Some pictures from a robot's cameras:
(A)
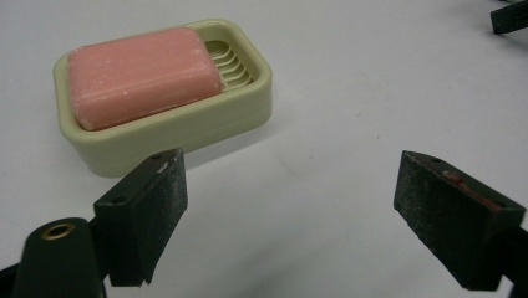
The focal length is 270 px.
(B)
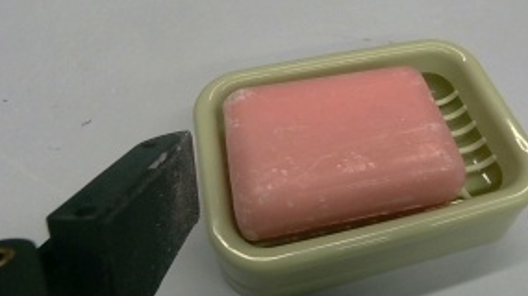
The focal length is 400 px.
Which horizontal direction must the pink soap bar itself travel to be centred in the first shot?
right
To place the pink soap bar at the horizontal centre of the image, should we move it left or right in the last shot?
left
